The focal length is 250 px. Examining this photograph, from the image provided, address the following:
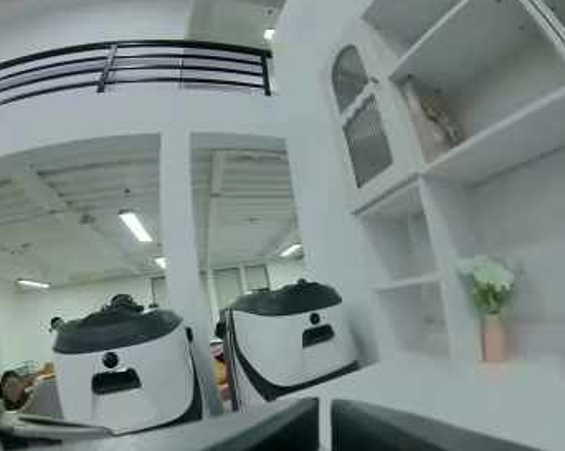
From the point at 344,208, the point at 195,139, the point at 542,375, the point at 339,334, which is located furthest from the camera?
the point at 195,139

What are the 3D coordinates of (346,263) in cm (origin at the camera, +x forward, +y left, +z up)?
(126.4, -33.0, -19.4)

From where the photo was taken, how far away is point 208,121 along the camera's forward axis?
6.273 ft

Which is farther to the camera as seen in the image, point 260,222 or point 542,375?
point 260,222

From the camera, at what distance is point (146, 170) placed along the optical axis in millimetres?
2528

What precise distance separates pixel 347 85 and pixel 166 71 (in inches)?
82.03

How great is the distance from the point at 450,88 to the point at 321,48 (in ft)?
3.49

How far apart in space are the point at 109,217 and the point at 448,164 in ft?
12.68

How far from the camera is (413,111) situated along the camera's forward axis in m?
0.60

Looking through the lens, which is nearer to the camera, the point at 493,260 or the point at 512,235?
the point at 493,260

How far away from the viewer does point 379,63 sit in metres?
0.66

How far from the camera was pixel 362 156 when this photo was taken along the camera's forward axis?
744 mm

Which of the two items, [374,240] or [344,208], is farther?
[344,208]

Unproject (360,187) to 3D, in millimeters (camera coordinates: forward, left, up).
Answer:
(754, -238, 123)

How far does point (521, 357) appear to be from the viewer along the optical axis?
1.234 ft

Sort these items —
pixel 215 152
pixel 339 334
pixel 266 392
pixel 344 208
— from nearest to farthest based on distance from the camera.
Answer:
pixel 266 392
pixel 339 334
pixel 344 208
pixel 215 152

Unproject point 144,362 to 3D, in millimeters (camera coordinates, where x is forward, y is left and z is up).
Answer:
(726, 483, -432)

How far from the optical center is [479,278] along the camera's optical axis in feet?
1.42

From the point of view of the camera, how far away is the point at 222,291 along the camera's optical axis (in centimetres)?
449.3

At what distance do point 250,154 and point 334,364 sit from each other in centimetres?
216.9

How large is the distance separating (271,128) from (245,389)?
1.88 meters

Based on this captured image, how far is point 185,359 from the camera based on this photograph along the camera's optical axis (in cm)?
86.9

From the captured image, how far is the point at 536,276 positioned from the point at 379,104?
24.66 inches
